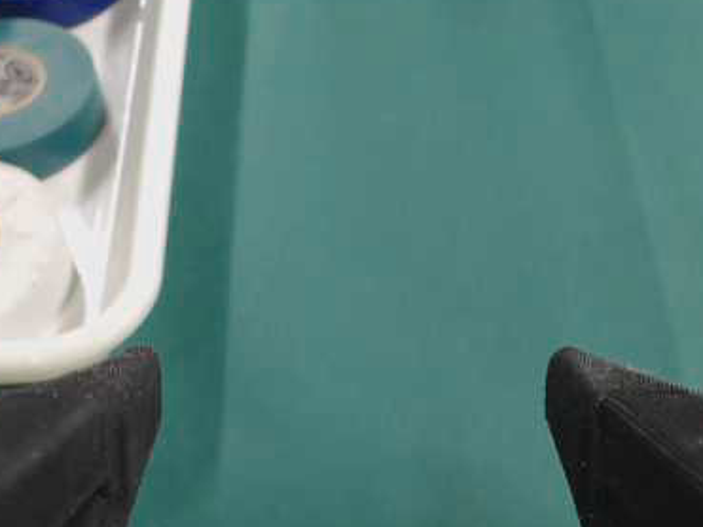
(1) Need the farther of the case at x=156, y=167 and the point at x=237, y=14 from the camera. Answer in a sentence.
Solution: Of the case at x=156, y=167 and the point at x=237, y=14, the one sitting further away is the point at x=237, y=14.
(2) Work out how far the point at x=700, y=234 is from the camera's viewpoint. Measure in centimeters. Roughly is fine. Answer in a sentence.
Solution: Seen from the camera, the point at x=700, y=234 lies at a depth of 39 centimeters.
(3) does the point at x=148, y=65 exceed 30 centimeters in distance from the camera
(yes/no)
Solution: Yes
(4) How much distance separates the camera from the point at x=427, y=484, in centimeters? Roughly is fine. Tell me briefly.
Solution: The depth of the point at x=427, y=484 is 33 centimeters.
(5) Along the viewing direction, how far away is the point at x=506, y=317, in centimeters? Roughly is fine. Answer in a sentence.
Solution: Measured from the camera, the point at x=506, y=317 is 37 centimeters away.
